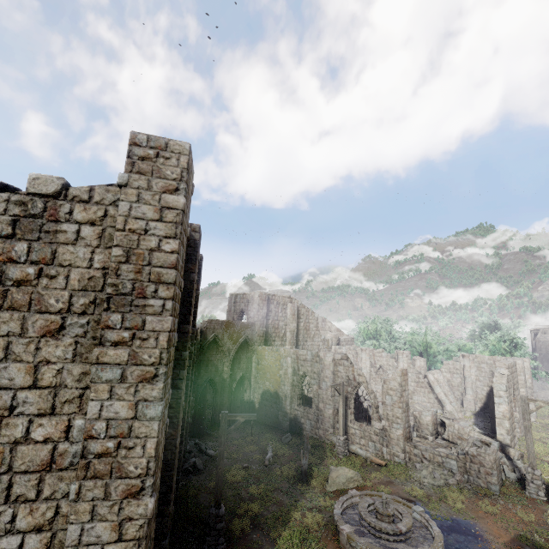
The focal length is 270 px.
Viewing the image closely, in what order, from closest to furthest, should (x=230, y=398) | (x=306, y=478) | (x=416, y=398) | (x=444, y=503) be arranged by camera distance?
(x=444, y=503), (x=306, y=478), (x=230, y=398), (x=416, y=398)

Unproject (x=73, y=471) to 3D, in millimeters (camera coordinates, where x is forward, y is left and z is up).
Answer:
(5113, 3747, -3667)

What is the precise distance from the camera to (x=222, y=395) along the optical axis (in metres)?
26.0

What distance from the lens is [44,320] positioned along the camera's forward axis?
213 inches

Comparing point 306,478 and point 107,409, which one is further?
point 306,478

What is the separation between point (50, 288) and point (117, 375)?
7.38 feet

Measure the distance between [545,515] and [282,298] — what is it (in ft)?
82.7

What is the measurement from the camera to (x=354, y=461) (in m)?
16.6

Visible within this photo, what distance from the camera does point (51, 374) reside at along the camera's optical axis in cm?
531

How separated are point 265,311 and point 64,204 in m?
26.0

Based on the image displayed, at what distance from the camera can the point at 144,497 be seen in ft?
16.6

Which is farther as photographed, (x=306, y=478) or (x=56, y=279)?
(x=306, y=478)

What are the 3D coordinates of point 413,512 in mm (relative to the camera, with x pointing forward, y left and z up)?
(12094, -6141, -10488)

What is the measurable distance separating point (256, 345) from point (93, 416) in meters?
25.0

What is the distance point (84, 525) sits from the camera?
15.7ft

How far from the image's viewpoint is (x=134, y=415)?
17.3ft

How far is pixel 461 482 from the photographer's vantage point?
1487 cm

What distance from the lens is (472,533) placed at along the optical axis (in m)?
11.2

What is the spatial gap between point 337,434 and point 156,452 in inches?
775

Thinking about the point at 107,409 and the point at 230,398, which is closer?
the point at 107,409

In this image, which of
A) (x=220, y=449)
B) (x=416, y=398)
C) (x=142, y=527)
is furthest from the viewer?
(x=416, y=398)

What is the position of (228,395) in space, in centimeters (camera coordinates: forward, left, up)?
(2636, 441, -1166)

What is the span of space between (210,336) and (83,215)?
2071 centimetres
